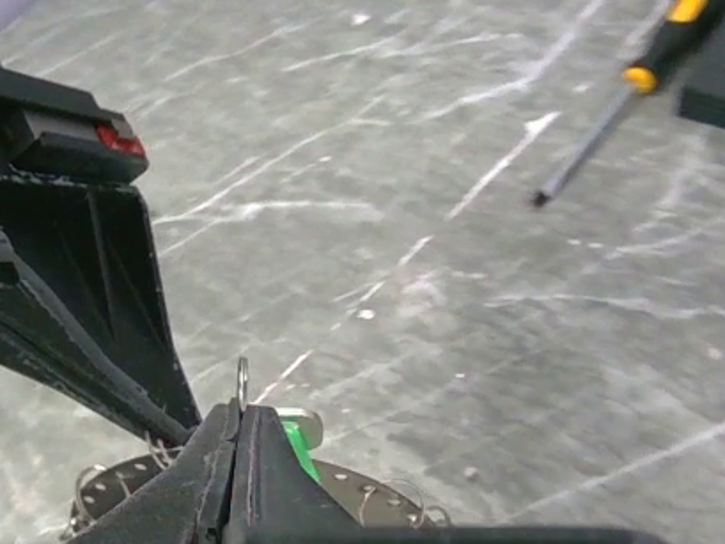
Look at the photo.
Along the optical axis, the spot at 199,98 is offset behind the spot at 541,406 by 20 centimetres.
From the viewpoint of this photo, the spot at 289,162 is 53 centimetres away.
Looking through the camera, the spot at 493,202 is about 47 centimetres away.
The camera sees the spot at 121,411 at a depth of 22 centimetres.
Measured point to point, the spot at 199,98 and the spot at 640,15 are 31 centimetres apart.
Comparing how far the spot at 640,15 and the spot at 247,450 are from the camera, the farther is the spot at 640,15.
